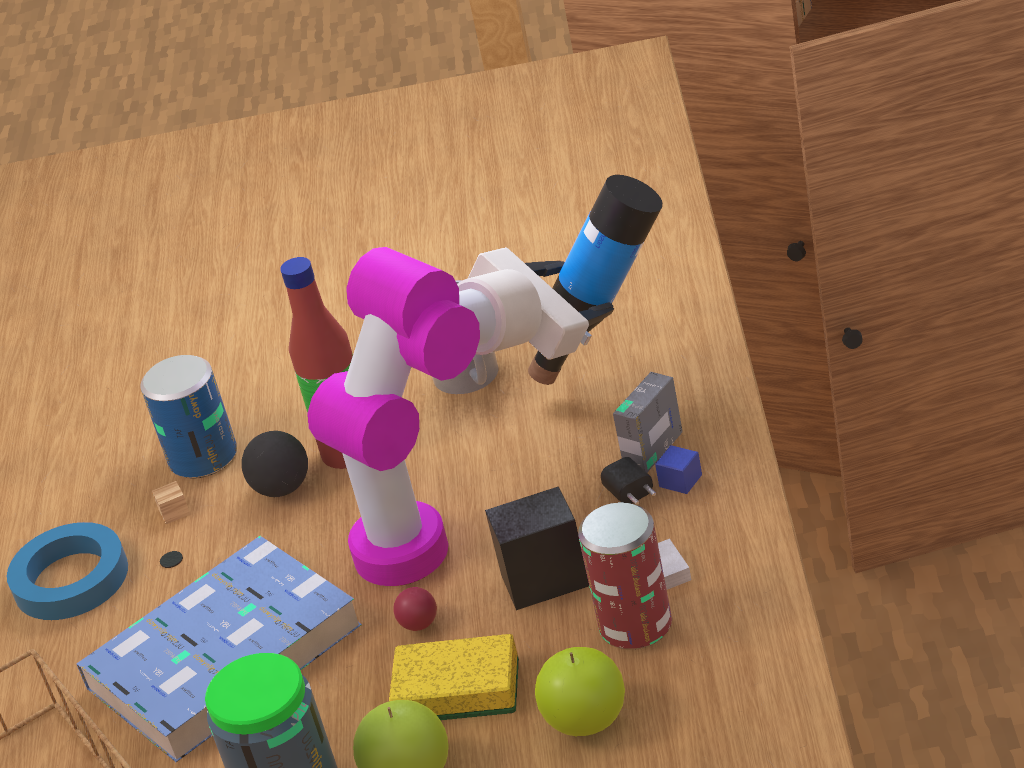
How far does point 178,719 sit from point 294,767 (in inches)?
7.53

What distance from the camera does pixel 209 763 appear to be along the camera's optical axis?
191.4 centimetres

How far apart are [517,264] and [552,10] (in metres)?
2.818

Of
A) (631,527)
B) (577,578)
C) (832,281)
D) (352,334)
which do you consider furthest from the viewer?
(832,281)

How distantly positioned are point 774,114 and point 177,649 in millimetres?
1377

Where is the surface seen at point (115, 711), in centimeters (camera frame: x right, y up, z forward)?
(-36.2, -29.9, 198.7)

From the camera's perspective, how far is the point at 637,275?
94.18 inches

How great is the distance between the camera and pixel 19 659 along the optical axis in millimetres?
1959

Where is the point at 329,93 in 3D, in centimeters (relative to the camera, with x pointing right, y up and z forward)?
(-39.4, 62.7, 470.4)

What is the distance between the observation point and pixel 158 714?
1.926m

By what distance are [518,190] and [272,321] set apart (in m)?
0.343

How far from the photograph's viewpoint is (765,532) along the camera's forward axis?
202.0cm

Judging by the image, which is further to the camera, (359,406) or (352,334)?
(352,334)

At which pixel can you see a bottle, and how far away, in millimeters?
(602, 254), 2100 millimeters

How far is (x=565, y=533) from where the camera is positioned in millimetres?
1962

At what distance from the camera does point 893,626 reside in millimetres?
3119

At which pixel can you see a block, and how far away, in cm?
(171, 502), 218.3 cm

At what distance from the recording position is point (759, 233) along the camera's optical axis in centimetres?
316.4

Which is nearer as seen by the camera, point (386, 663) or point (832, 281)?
point (386, 663)
